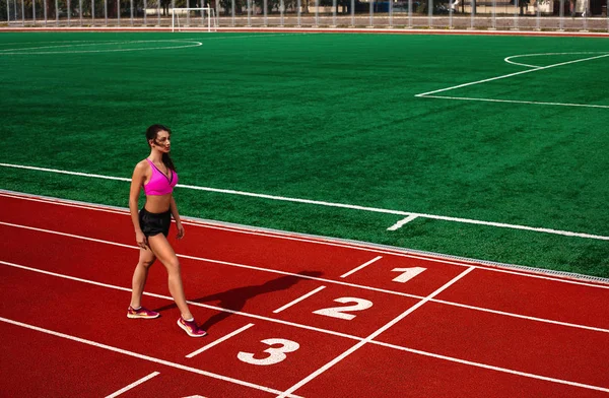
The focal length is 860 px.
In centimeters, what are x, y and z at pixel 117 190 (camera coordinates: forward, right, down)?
(1278, -278, -13)

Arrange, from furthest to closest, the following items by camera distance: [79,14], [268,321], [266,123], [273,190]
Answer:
[79,14] > [266,123] > [273,190] > [268,321]

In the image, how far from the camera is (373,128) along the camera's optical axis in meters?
17.8

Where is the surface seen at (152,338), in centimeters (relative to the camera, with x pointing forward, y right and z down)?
(714, -126, 116)

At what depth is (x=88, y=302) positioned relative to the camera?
8.05m

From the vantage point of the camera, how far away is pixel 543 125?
58.7 ft

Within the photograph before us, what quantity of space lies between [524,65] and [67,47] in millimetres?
25043

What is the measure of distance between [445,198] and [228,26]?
6026cm

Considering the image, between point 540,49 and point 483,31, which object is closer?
point 540,49

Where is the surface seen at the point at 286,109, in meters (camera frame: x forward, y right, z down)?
(20.48, -0.42, -2.13)

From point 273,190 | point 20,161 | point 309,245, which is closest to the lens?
point 309,245

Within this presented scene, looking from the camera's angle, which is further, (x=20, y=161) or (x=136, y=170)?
(x=20, y=161)

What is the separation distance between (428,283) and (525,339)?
1.47 meters

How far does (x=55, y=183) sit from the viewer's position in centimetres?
1323

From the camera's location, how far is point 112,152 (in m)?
15.6

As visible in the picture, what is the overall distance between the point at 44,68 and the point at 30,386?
91.5 feet

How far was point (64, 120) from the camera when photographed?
19312 mm

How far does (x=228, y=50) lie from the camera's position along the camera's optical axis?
135 ft

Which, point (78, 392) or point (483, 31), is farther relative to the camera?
point (483, 31)

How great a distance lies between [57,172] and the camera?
14.0 m

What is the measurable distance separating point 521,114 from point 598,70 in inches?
420

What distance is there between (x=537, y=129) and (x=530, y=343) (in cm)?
1112

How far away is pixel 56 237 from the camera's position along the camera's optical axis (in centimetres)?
1020
